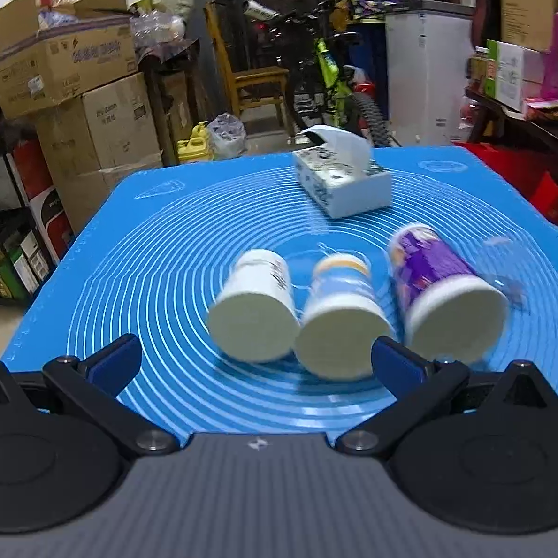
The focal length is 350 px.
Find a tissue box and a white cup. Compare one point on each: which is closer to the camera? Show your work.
Tissue box: at (329, 181), depth ≈ 40.4 cm
White cup: at (254, 325), depth ≈ 24.8 cm
Depths: 24.8 < 40.4
Closer: white cup
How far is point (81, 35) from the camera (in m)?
0.79
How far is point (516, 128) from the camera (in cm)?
95.2
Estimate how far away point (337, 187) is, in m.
0.40
